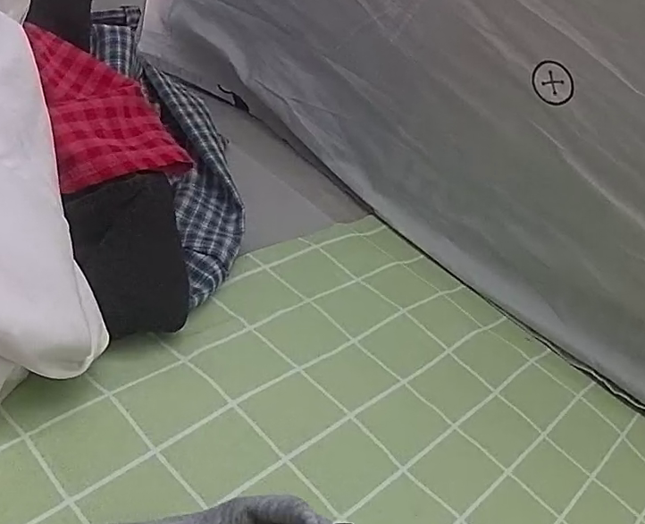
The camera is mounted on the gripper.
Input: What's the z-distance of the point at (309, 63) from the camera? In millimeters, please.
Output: Approx. 542 mm.
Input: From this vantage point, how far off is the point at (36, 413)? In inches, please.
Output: Approx. 10.9 in.
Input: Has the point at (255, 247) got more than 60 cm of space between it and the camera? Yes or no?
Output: No.
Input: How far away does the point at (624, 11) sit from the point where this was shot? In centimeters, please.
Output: Approx. 34.9 cm.
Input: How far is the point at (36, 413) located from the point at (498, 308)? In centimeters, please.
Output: Approx. 30.9 cm.
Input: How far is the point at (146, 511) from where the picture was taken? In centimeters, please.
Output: Approx. 25.5 cm.
